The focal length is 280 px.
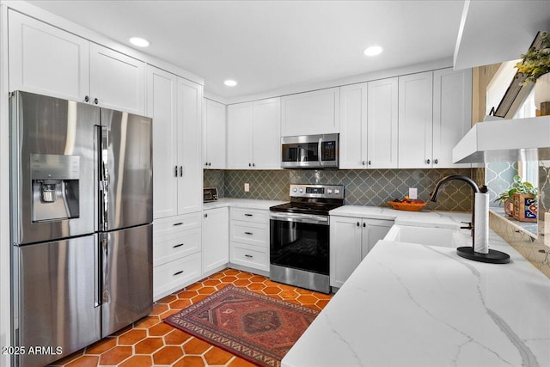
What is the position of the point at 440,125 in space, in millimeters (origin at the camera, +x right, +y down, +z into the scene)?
(1587, -552, 2662)

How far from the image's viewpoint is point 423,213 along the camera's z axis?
274 centimetres

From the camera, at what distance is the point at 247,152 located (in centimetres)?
381

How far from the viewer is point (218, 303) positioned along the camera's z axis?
268 centimetres

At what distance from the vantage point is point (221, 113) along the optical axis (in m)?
3.89

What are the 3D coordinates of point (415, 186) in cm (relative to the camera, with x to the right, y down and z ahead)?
(155, 4, 306)

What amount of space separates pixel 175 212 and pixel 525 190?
271 centimetres

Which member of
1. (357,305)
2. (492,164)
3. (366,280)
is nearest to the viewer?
(357,305)

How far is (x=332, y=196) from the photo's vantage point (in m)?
3.49

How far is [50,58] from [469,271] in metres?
2.66

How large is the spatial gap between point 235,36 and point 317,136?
1.46m

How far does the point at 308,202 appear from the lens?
3.66 meters

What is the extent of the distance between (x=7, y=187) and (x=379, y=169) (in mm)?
3243

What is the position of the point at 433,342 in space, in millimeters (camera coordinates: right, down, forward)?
(329, 330, 576)

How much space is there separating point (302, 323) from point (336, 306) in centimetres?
182

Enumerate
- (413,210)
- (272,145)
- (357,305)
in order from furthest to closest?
(272,145)
(413,210)
(357,305)

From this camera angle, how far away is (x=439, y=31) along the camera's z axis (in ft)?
6.86

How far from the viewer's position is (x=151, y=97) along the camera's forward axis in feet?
8.45

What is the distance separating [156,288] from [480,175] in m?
3.04

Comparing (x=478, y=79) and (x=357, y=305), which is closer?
(x=357, y=305)

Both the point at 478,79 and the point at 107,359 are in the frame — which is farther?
the point at 478,79

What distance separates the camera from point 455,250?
1295mm

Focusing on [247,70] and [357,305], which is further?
[247,70]
